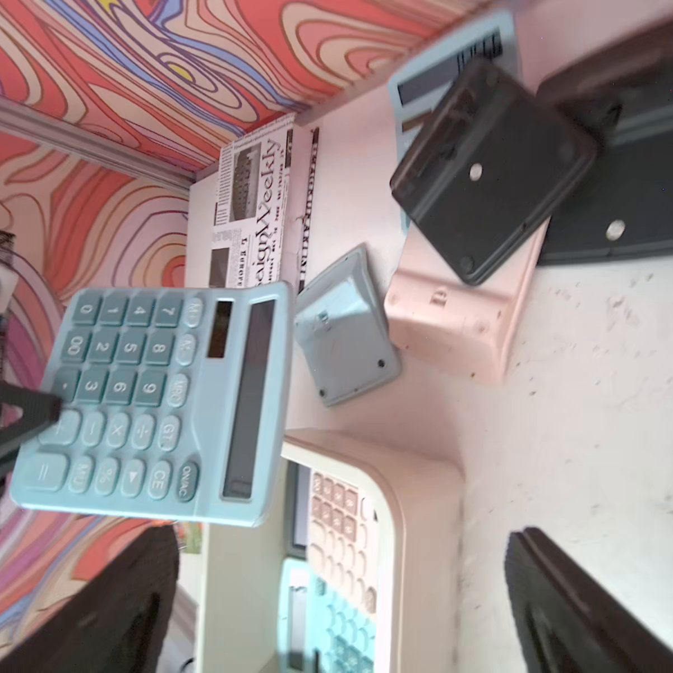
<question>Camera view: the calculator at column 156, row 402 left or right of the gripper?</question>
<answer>left</answer>
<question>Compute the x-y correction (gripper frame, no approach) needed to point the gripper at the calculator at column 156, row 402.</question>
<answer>Left 4.2 inches; down 1.3 inches.</answer>
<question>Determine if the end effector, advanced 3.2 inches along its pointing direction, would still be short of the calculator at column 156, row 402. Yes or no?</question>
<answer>Yes.</answer>
